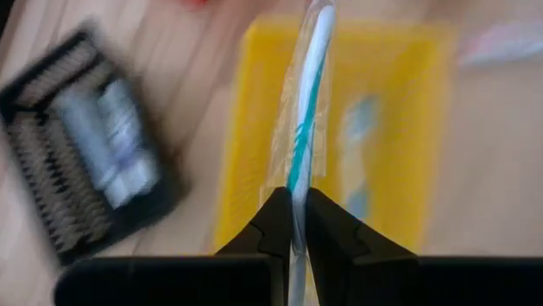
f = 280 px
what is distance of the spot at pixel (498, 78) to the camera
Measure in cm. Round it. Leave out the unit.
19
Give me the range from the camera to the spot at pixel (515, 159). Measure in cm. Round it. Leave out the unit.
19
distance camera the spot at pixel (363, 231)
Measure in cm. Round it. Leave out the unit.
7
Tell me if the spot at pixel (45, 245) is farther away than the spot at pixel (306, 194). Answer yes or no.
Yes
